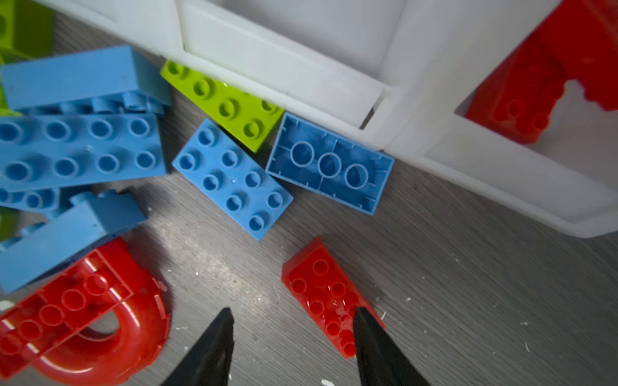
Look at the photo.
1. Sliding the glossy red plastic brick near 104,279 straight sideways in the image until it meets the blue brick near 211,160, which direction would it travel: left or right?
right
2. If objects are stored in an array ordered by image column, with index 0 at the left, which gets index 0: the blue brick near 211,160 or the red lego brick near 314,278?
the blue brick
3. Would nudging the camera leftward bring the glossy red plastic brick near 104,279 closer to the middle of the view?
yes
